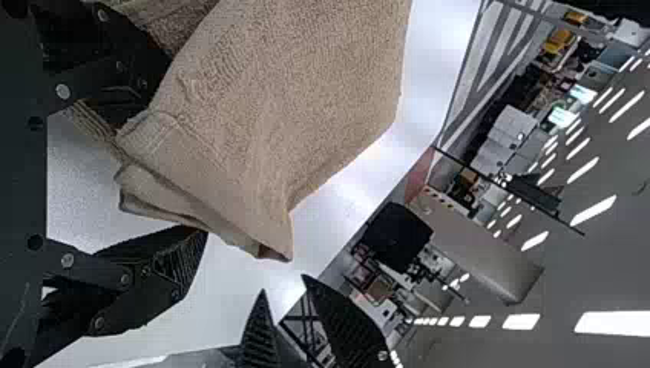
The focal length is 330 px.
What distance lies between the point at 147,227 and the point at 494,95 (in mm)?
7560

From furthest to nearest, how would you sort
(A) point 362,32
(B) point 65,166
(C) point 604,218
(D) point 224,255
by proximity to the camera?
1. (C) point 604,218
2. (D) point 224,255
3. (A) point 362,32
4. (B) point 65,166

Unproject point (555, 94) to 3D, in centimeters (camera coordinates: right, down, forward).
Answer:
(549.1, -210.5, 783.3)

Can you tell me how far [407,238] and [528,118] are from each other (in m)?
4.958

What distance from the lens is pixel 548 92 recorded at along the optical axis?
25.635ft

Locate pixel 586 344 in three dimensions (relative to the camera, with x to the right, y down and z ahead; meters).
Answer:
(2.776, 1.720, 3.494)

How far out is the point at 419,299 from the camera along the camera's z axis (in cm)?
830.4

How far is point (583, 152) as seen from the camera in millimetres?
7324

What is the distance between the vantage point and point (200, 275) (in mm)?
307

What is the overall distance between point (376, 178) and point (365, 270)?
5.512m

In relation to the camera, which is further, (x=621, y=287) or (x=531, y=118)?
(x=531, y=118)

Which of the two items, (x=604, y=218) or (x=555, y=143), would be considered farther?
(x=555, y=143)

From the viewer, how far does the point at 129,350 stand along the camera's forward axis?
29.0cm

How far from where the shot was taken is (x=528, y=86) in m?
7.582

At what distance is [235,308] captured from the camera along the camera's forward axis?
430mm

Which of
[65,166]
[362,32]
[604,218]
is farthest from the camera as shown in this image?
[604,218]

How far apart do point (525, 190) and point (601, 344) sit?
197.0 cm

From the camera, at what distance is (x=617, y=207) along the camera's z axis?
15.688 ft

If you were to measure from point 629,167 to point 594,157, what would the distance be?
65.55 inches

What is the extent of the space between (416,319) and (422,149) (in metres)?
8.356

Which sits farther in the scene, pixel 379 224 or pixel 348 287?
pixel 348 287

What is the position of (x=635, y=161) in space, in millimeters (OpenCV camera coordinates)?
(4855, -326, 5146)

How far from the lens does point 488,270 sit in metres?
5.882
